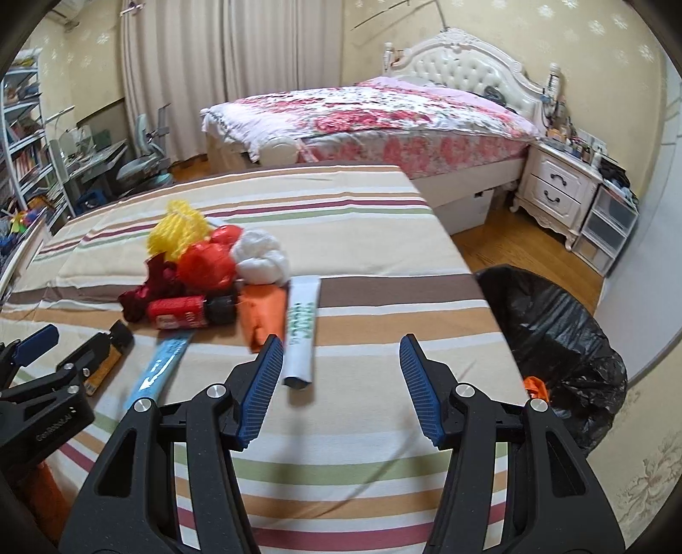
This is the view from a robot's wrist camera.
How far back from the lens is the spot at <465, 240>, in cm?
The spot at <465, 240> sits about 129.2 cm away.
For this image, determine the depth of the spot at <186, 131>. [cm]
Estimated at 207.5 cm.
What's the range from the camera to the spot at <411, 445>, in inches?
It's about 4.5 in away.
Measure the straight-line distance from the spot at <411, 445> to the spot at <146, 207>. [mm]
Around 458 mm.
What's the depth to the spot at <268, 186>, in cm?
33.7 cm.
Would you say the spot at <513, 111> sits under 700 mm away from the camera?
no
